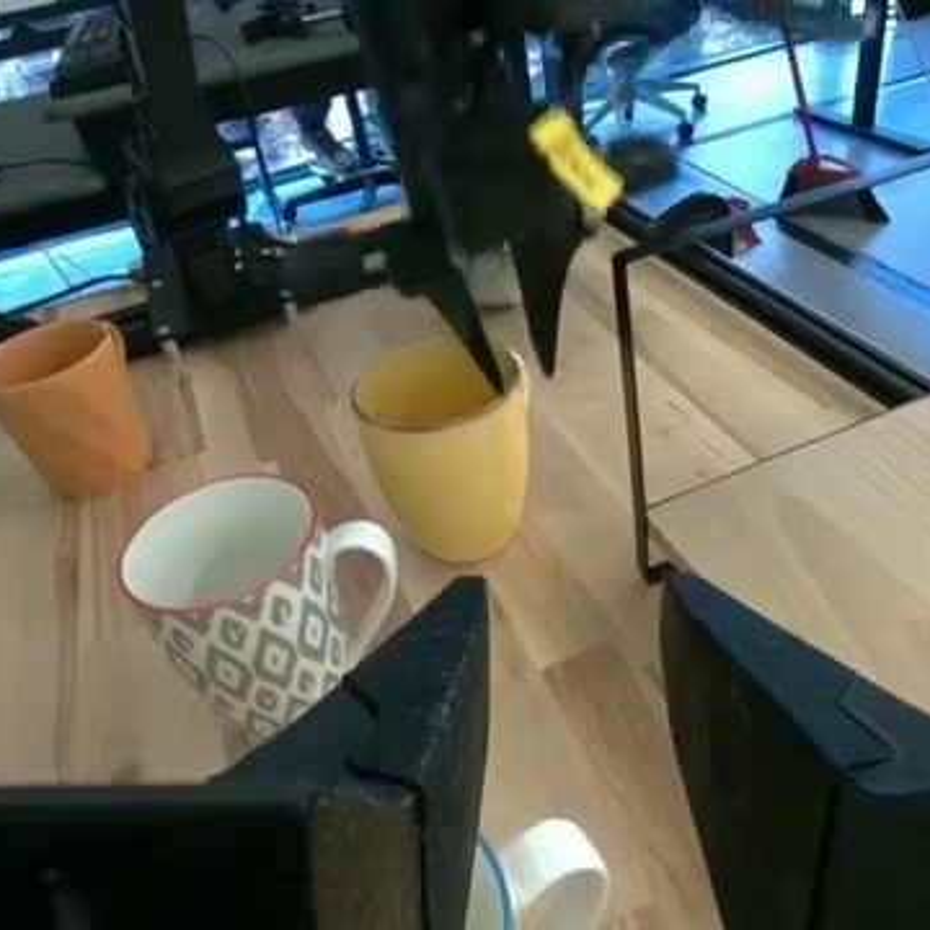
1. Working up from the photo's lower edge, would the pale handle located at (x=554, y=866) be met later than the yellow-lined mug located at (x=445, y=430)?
No.
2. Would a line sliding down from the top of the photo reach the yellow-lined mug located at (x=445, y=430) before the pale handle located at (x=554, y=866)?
Yes.
